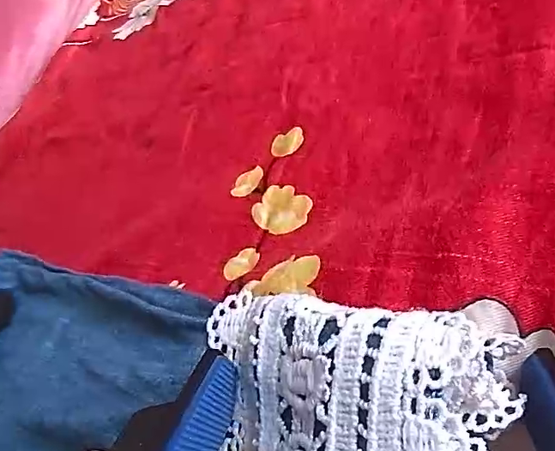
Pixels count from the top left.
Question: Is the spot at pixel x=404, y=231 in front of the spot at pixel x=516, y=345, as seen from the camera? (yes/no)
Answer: No

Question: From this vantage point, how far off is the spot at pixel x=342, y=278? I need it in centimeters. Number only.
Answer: 14.5

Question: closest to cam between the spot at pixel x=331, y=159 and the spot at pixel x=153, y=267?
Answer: spot at pixel x=331, y=159

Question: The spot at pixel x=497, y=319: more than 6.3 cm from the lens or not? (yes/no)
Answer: Yes

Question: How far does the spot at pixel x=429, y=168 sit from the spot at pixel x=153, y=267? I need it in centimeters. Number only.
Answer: 12.1

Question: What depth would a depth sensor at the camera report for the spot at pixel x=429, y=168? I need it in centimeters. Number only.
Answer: 14.9

